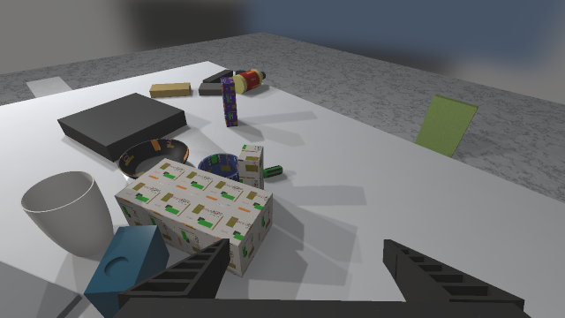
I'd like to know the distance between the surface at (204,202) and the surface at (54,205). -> 0.230 meters
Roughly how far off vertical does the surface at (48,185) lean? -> 0°
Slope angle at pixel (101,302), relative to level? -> 90°
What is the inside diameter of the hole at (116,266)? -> 0.026 meters
